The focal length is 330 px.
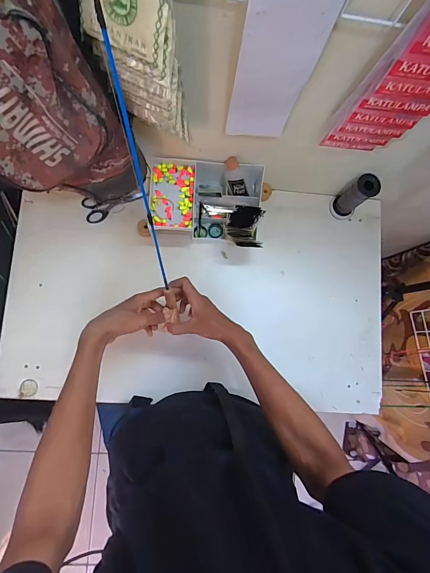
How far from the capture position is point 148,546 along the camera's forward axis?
0.290 meters

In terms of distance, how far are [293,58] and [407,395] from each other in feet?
3.404

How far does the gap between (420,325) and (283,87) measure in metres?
0.848

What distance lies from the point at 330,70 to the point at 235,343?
1.412 feet

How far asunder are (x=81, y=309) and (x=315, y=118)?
58.8 cm

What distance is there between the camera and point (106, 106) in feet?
1.425

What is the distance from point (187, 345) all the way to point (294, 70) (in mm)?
513

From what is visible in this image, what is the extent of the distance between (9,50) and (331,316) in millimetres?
697

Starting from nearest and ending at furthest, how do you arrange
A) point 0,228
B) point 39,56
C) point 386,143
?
point 39,56
point 386,143
point 0,228

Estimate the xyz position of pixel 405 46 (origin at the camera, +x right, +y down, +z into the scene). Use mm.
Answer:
(202, -255, 351)

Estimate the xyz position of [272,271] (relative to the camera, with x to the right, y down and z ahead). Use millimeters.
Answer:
(130, -34, 745)

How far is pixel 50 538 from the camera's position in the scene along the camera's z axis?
0.324 meters

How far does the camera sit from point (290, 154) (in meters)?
0.643

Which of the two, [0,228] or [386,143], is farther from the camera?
[0,228]

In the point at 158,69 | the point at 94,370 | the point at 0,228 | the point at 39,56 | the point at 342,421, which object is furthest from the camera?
the point at 342,421

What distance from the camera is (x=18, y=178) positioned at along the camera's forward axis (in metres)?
0.405

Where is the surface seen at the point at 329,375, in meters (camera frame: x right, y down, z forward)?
(0.255, 0.199, 0.734)

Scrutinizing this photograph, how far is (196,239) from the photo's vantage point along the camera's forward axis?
73.5cm

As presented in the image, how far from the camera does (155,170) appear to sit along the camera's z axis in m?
0.663

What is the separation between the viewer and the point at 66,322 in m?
0.707

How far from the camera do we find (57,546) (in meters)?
0.329

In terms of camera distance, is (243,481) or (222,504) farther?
(243,481)

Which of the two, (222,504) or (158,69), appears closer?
(222,504)
